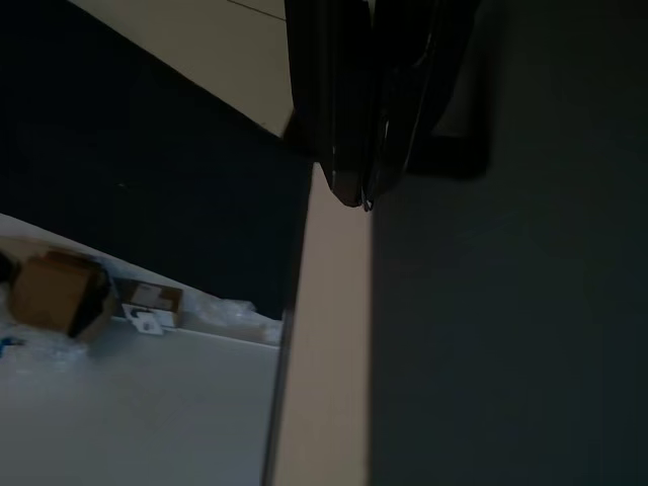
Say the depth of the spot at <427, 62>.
Looks like 0.061 m.

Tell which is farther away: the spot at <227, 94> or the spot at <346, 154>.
I think the spot at <227, 94>.

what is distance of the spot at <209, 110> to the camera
About 0.898 m.

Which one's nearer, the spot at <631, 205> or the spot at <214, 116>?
The spot at <631, 205>, it seems.

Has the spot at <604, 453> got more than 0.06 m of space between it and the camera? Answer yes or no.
yes

